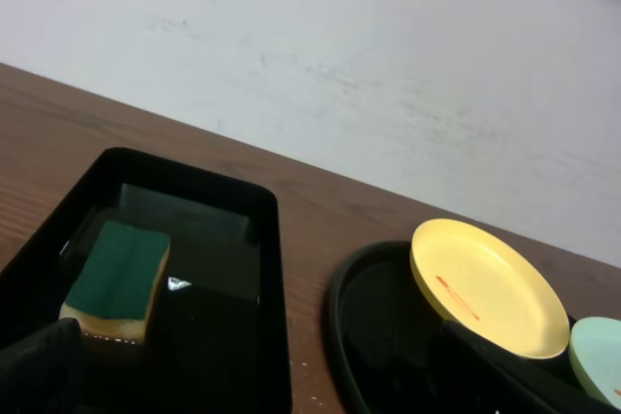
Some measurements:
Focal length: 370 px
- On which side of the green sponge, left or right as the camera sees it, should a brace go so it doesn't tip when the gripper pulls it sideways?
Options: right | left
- right
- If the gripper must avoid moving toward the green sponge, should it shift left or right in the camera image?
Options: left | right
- right
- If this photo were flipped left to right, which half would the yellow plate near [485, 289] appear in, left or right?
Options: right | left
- left
